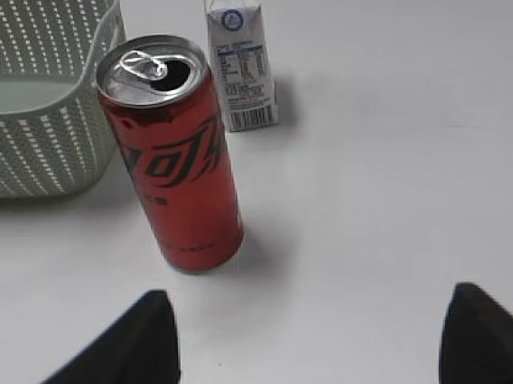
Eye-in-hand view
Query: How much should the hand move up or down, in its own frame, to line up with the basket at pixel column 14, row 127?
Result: down 2.9 centimeters
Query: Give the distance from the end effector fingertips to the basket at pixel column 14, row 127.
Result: 29.8 centimeters
